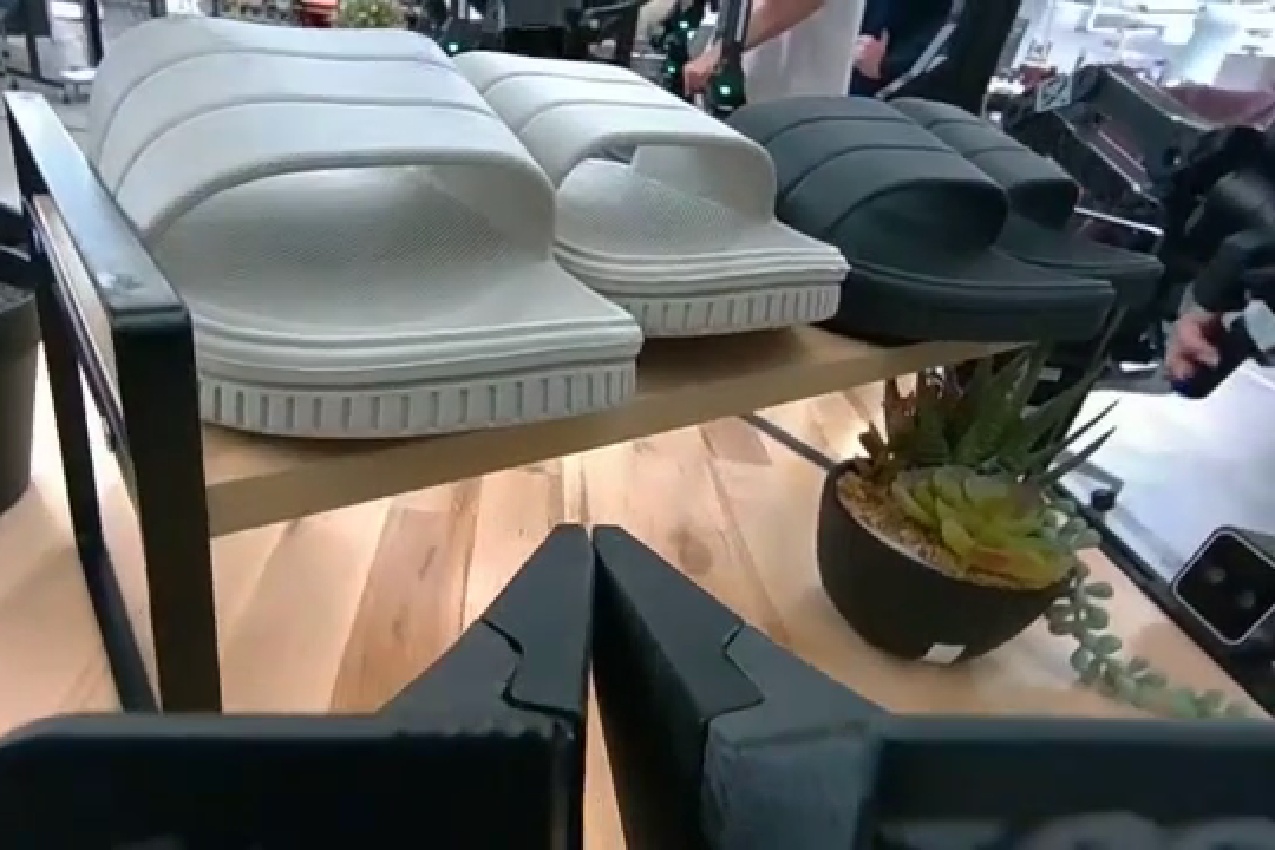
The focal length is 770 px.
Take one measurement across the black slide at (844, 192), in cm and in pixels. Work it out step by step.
Physical size ≈ 13.0 cm
Edges: (748, 107), (1010, 341)
Apparent size = √((1010 - 748)² + (341 - 107)²) = 351 px
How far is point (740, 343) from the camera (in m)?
0.228
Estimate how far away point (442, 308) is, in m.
0.155
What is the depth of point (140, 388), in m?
0.116
